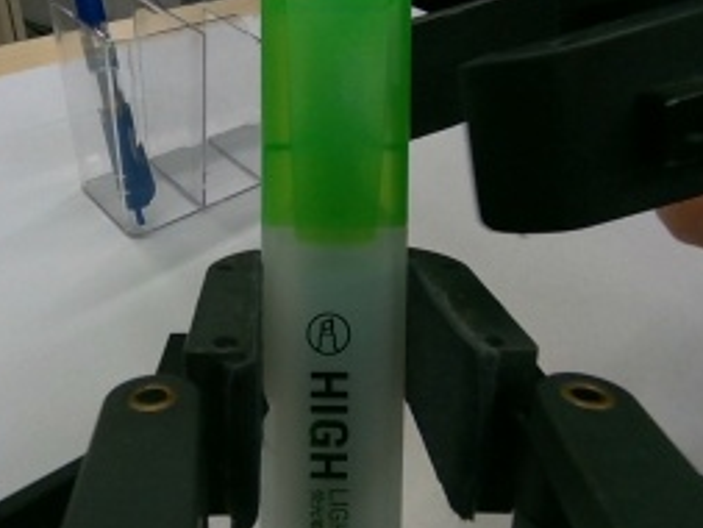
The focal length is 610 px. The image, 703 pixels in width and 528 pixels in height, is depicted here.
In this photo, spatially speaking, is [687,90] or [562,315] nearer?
[687,90]

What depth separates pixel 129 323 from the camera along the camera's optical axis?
0.252 meters

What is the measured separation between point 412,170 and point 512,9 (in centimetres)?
24.1

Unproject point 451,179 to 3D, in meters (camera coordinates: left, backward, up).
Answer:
(-0.059, -0.373, 0.051)

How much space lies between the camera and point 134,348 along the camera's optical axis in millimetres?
242

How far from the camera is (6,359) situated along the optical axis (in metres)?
0.227

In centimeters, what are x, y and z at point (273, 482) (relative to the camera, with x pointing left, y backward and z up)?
(1.1, -8.7, -3.2)

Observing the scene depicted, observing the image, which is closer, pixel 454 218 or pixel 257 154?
pixel 257 154

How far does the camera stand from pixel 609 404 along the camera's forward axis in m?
0.071

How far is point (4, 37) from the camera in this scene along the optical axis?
1548mm

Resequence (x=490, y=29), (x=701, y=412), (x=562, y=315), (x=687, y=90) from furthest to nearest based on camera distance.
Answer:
(x=562, y=315), (x=701, y=412), (x=490, y=29), (x=687, y=90)

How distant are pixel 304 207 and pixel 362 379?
2.6cm

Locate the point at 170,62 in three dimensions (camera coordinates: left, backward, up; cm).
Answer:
(7.6, -24.5, 8.5)

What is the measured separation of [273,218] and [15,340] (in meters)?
0.203

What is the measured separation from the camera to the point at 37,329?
241 mm

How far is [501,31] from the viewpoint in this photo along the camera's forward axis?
0.437 ft

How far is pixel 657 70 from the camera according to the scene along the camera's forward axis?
0.243ft

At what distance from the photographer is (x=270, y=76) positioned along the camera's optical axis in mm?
79

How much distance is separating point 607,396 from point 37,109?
39.1 cm

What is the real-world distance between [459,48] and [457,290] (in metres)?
0.068

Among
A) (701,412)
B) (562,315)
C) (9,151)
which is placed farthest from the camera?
(9,151)

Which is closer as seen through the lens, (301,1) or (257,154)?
(301,1)

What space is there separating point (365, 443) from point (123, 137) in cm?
21.2
